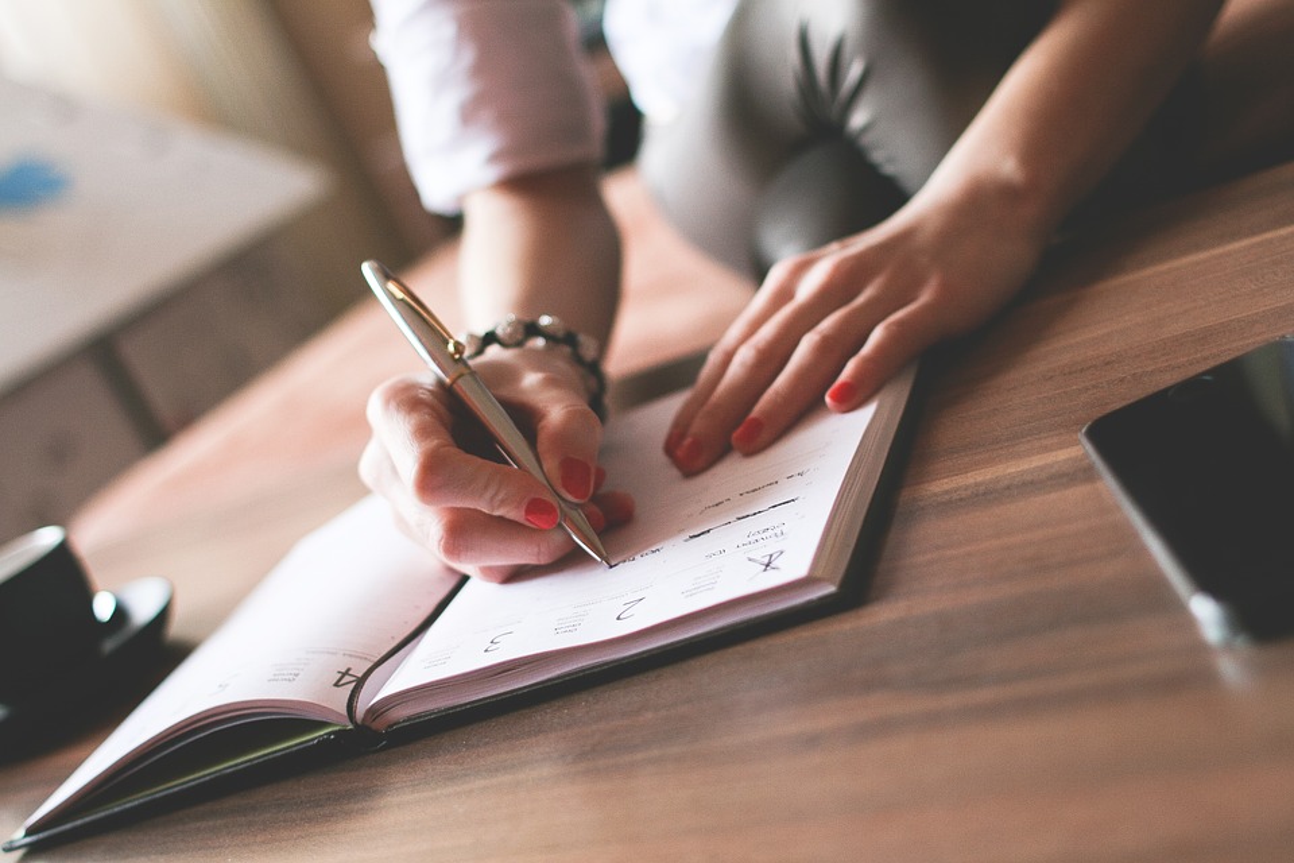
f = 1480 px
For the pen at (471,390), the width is 0.9 centimeters.
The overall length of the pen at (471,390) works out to 12.5 centimeters.
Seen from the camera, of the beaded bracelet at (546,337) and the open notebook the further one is the beaded bracelet.
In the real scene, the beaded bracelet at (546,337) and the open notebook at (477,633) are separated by 15.7 centimeters, point to point.
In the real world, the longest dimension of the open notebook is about 28.9 centimeters.
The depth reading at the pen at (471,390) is 47.1 centimeters.
